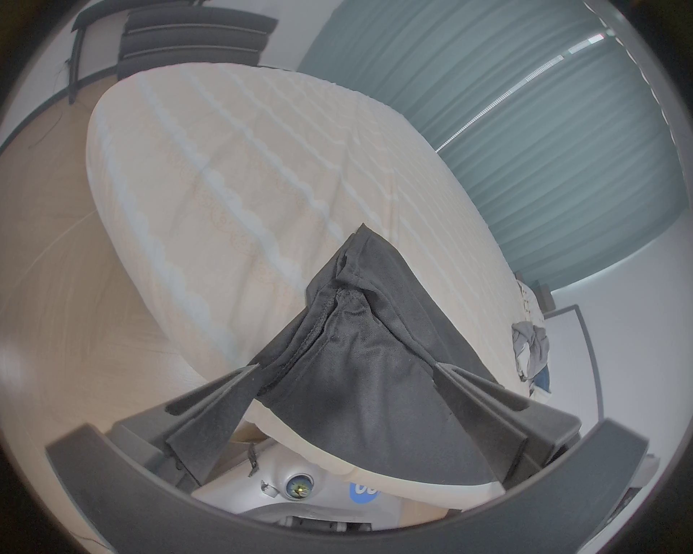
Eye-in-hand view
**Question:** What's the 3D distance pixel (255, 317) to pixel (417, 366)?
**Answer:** approx. 17.1 centimeters

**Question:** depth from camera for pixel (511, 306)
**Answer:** approx. 69.0 centimeters

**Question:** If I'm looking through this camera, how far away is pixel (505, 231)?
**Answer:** approx. 123.5 centimeters

